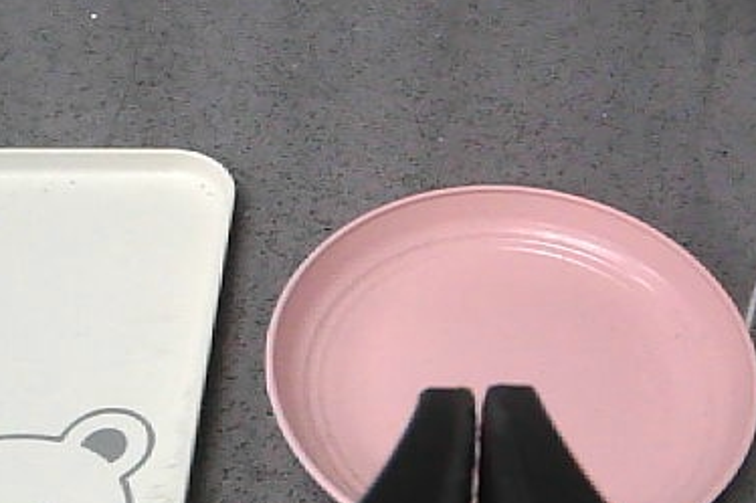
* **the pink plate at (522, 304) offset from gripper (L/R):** 2.2 cm to the right
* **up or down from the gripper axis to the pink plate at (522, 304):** down
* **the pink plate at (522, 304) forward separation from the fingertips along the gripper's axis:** 30.5 cm
